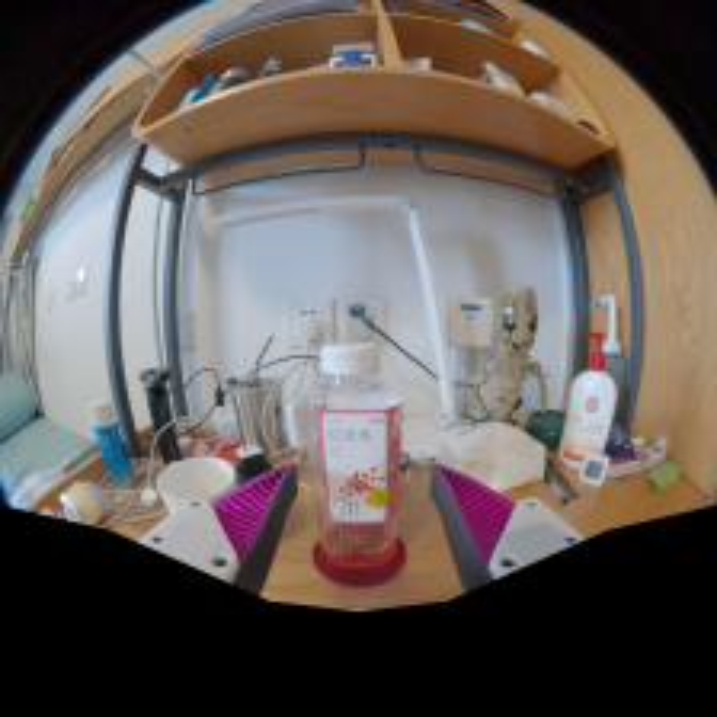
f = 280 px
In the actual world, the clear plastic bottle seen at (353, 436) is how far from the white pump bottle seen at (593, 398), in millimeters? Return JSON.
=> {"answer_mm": 320}
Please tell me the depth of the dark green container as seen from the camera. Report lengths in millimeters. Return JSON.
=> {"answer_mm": 381}
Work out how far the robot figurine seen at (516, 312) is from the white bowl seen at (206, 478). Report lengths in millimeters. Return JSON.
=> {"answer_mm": 416}
